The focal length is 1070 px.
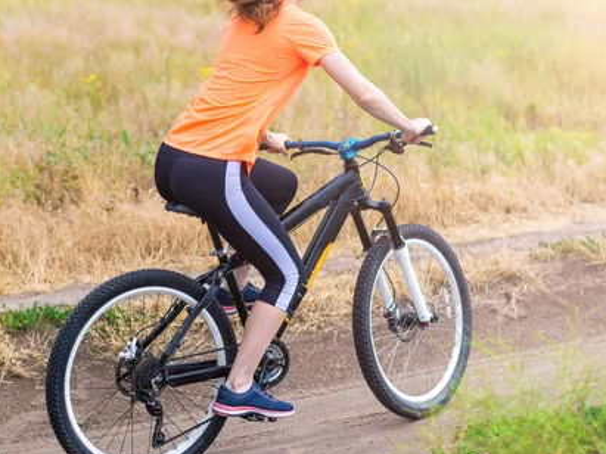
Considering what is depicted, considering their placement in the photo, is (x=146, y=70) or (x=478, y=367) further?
(x=146, y=70)

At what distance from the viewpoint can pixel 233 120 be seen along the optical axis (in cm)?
404

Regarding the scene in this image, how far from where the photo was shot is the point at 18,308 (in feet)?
19.2

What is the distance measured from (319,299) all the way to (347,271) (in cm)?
50

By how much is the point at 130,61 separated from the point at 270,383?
260 inches

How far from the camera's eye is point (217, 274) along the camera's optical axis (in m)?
4.29

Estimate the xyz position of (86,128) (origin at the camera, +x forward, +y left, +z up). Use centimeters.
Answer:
(841, 171, 77)

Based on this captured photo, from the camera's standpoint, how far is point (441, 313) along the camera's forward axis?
596 cm

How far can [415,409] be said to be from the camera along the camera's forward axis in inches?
188

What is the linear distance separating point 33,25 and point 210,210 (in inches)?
335

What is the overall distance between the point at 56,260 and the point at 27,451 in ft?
6.25

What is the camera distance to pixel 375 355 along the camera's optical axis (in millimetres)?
4585

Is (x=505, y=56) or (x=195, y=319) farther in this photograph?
(x=505, y=56)

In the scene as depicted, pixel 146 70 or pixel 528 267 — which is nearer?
pixel 528 267

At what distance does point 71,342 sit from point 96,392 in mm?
1292

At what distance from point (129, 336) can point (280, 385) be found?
3.22ft

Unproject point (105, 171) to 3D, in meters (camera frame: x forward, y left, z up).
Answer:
(7.52, 1.39, 0.39)

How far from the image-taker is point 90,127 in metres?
8.06

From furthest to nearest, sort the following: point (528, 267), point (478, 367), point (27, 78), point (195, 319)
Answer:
point (27, 78) > point (528, 267) > point (478, 367) > point (195, 319)

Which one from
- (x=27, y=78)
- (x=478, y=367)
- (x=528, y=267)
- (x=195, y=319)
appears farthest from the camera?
(x=27, y=78)

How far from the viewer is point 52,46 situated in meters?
11.2

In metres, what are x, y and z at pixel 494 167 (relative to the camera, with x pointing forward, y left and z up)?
(8.15, -1.47, 0.46)

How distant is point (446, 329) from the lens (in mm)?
5965
